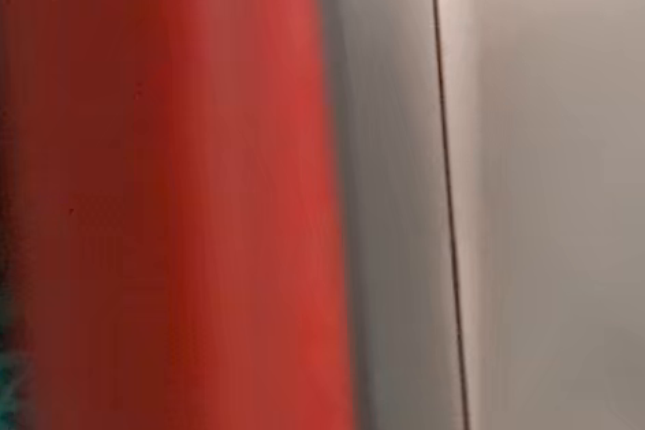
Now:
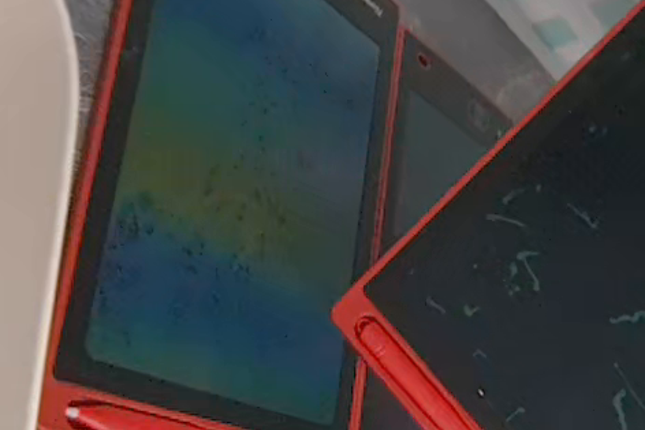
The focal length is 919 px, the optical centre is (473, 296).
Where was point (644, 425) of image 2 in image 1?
moved
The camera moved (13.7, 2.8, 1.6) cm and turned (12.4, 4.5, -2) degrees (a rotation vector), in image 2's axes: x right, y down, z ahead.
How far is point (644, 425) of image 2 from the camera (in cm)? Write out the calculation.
Match in image 1: it moved, so can't triangulate
Depth ≈ 37.7 cm
